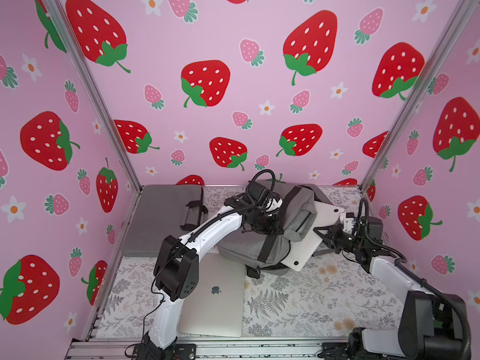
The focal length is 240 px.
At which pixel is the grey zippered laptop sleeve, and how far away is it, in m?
(157, 209), 1.088 m
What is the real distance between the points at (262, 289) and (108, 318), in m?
0.558
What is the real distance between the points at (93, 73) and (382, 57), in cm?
101.2
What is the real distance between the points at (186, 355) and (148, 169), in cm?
84.2
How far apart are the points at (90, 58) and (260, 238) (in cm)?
86.1
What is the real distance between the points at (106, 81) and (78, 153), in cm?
28.6
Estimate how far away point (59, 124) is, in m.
0.737
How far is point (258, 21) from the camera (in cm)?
74.3
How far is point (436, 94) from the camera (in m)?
0.823
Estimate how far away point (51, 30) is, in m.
0.711
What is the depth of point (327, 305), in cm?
86.0
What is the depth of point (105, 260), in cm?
100.2
